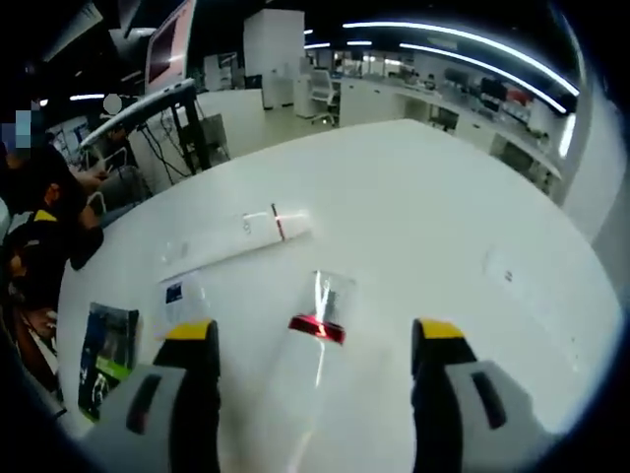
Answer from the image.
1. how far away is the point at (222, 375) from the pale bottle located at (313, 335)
Looks like 87 mm.
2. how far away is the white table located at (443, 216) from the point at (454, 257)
Looks like 76 mm.
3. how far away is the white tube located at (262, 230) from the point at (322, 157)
Looks like 214 mm.
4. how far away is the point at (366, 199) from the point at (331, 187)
Looks like 55 mm.
